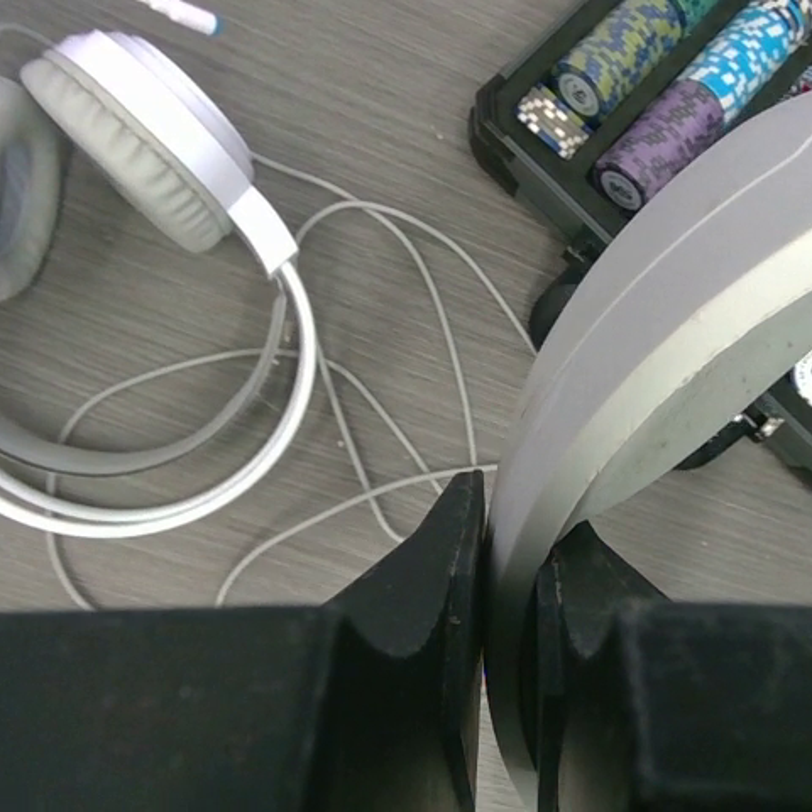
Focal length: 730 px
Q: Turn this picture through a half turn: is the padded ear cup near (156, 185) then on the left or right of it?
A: right
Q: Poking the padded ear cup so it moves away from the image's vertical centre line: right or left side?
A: right
